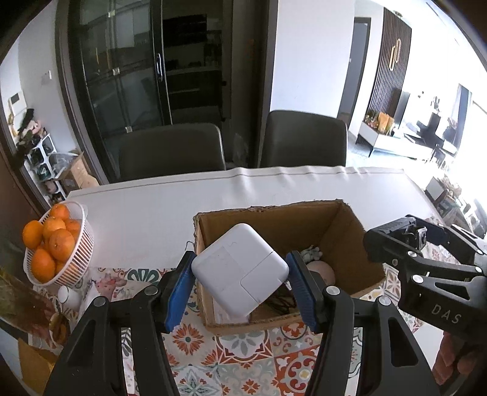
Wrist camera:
> Does a 6 cm opening suffice to grasp the white charger across its width? Answer in JSON.
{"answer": true}
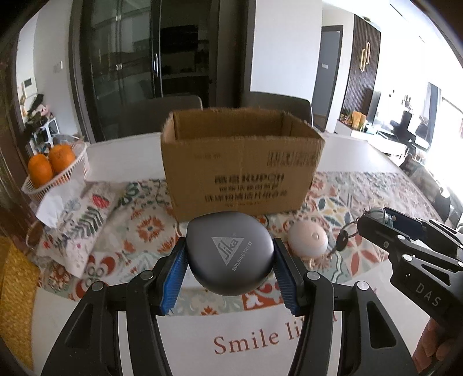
> Does a 3.2 cm opening suffice to grasp the grey case across its width? Answer in JSON.
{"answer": false}
